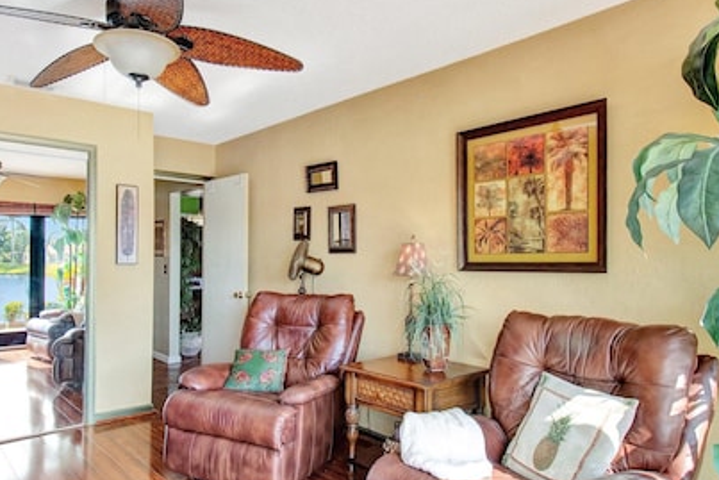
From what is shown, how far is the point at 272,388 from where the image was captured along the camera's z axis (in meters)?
3.06

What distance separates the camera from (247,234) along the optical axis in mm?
4783

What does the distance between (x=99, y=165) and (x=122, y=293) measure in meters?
1.06

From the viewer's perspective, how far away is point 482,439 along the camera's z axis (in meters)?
2.14

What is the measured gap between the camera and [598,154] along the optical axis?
2.55 meters

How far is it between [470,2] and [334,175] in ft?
5.88

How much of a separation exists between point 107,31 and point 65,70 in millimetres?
607

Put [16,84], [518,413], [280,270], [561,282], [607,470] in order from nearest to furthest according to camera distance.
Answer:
[607,470], [518,413], [561,282], [16,84], [280,270]

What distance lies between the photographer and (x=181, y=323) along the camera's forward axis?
6044mm

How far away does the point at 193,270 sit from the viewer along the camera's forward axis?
6143 millimetres

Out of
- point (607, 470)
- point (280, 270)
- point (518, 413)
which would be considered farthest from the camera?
point (280, 270)

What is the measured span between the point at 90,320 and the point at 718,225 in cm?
405

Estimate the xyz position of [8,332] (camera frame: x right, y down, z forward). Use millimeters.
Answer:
(-2720, 717, 3672)

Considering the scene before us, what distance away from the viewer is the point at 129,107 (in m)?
4.09

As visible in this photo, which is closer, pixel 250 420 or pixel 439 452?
pixel 439 452

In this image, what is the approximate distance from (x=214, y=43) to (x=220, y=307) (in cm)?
330

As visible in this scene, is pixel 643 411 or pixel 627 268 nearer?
pixel 643 411

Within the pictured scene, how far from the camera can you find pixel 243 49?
84.5 inches

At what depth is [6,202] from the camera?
12.0ft

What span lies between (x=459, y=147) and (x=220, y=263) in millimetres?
2861

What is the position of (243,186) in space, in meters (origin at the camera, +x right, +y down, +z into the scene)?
(-1.13, -0.51, 4.77)

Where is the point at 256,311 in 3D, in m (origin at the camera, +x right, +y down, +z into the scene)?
(-0.76, 0.52, 3.57)
